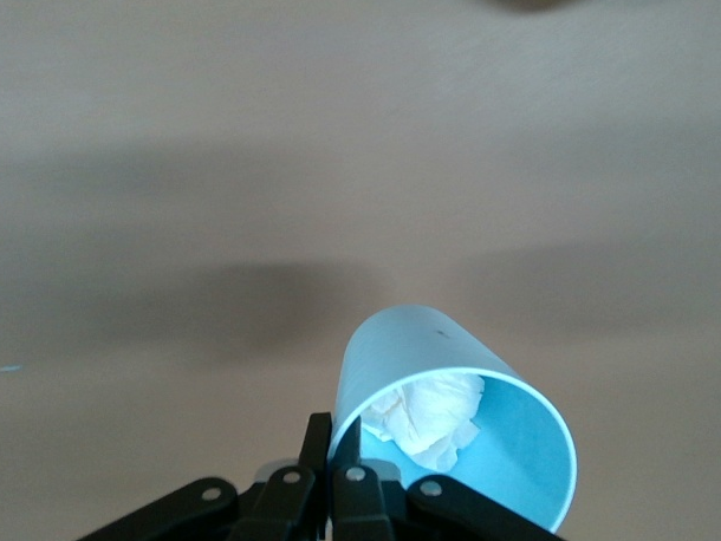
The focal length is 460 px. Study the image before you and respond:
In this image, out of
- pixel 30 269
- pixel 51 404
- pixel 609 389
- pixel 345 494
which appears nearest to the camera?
pixel 345 494

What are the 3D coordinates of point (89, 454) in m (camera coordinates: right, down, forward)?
(-0.213, 0.145, 0.360)

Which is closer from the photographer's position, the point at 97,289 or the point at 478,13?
the point at 478,13

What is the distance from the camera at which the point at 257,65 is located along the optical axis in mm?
273

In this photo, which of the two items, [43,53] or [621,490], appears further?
[621,490]

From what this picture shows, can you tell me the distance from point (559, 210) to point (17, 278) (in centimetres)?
37.3

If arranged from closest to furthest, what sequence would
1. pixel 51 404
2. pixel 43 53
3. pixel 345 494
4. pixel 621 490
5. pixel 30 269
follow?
pixel 345 494
pixel 43 53
pixel 30 269
pixel 51 404
pixel 621 490

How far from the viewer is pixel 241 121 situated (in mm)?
283

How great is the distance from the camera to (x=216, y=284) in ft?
1.045

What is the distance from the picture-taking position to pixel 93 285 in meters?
0.314

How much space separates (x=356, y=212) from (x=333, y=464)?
202 millimetres

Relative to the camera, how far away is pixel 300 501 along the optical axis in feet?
0.347

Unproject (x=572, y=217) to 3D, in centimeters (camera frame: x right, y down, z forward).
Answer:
(14.8, -3.7, 31.5)

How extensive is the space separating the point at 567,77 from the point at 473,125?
0.216 feet

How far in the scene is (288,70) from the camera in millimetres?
275

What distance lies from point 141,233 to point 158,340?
0.080 metres

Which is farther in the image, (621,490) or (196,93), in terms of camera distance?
(621,490)

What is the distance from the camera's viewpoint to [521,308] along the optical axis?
1.106ft

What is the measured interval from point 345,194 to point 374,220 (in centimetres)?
2.6

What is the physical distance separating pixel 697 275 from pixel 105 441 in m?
0.469

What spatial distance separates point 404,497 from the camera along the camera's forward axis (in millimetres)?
114

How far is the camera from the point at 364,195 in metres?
0.303

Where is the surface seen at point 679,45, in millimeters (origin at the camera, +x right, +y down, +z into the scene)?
(200, -141, 282)
